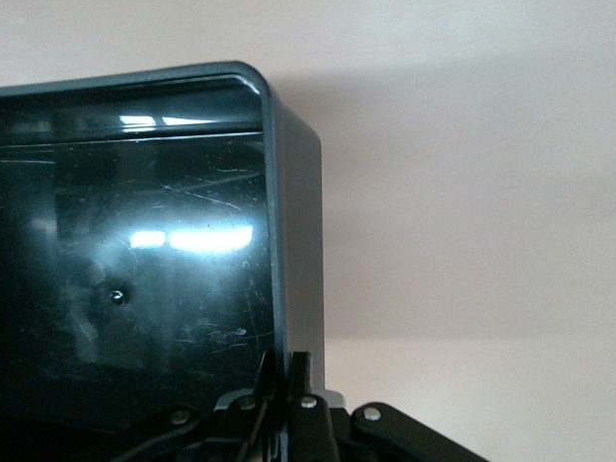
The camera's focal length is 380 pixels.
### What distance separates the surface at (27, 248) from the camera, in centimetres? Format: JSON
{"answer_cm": 25.0}

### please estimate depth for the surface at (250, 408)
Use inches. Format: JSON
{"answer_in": 4.5}

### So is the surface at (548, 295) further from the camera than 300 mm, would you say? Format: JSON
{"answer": true}

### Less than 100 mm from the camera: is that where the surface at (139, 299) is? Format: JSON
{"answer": false}

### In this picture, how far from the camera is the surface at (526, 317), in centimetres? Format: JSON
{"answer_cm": 37.4}

